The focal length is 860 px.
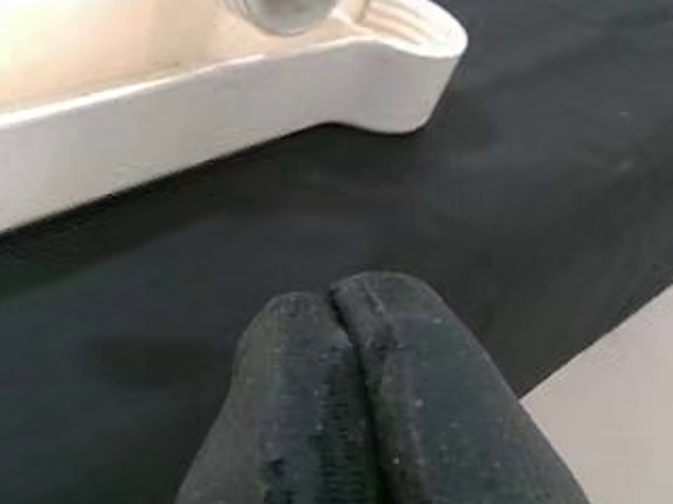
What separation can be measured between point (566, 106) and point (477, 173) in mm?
100

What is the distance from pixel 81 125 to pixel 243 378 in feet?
0.538

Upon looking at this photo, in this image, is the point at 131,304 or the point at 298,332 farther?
the point at 131,304

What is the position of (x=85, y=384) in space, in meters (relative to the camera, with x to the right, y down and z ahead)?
(-0.060, 0.032, 0.206)

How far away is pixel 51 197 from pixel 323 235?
85mm

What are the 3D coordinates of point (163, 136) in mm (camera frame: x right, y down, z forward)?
(-51, -34, 252)

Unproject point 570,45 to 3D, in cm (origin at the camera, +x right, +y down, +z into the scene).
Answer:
(12.6, -11.2, 47.6)

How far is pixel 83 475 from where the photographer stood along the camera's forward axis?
19.1 cm

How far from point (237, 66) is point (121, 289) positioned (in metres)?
0.077

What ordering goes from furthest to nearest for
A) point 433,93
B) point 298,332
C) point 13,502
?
point 433,93, point 13,502, point 298,332

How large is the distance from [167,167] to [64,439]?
0.314ft

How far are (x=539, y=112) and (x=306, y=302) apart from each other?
331 mm

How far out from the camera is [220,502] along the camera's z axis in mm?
65

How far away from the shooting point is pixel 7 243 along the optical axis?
0.230 metres

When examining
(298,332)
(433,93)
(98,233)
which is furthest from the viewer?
(433,93)

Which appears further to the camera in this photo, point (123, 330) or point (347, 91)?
point (347, 91)

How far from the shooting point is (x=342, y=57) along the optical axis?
29.9 centimetres

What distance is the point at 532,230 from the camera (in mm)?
346

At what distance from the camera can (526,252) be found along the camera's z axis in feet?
1.133

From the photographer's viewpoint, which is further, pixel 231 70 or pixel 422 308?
pixel 231 70

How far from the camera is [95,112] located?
227 mm

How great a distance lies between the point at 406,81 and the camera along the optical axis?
31.7cm

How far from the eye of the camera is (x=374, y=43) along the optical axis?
0.303 m
